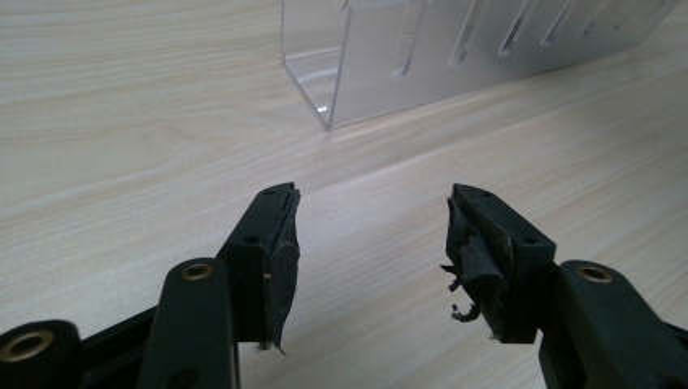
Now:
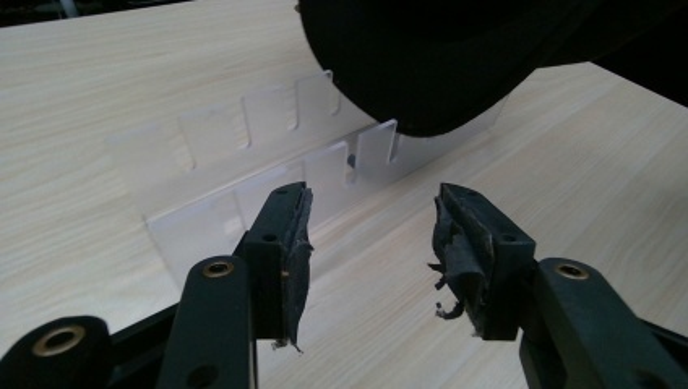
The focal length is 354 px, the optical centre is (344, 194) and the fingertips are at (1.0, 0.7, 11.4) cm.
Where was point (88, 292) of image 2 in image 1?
[232, 106]
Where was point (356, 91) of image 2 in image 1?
out of view
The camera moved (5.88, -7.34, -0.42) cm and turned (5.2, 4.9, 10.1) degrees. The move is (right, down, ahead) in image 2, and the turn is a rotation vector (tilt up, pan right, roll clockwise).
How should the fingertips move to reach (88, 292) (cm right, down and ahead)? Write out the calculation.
Same point in image 1: (232, 106)
Lens distortion: small
With the camera's turn undone = (232, 106) rotated by (-5.2, -4.9, -10.1) degrees = (189, 161)
Parallax in y = 161 - 292 = -131 px
Pixels from centre = 161 - 194 = -33 px
Depth = (focal length * move down - pixels from centre * move ahead) / parallax = (354 * (-7.34) - (-33) * (-0.42)) / (-131) = (-2598.36 - 13.86) / (-131) = -2612.22 / (-131) = 19.9 cm
Right of the camera: about -14.6 cm
Down from the camera: about 5.6 cm
Offset = (right, down, depth) - fingertips = (-14.6, 5.6, 19.9) - (1.0, 0.7, 11.4) = (-15.6, 4.9, 8.5) cm
Between the fingers? no
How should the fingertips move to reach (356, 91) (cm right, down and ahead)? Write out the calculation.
Same point in image 1: out of view, so can't triangulate
Estimated depth: about 23.6 cm
Right of the camera = (x - centre x) * depth / focal length = (356 - 344) * 23.6 / 354 = 0.8 cm
Down from the camera = (y - centre y) * depth / focal length = (91 - 194) * 23.6 / 354 = -6.9 cm
Offset = (right, down, depth) - fingertips = (0.8, -6.9, 23.6) - (1.0, 0.7, 11.4) = (-0.2, -7.6, 12.2) cm
Between the fingers? no
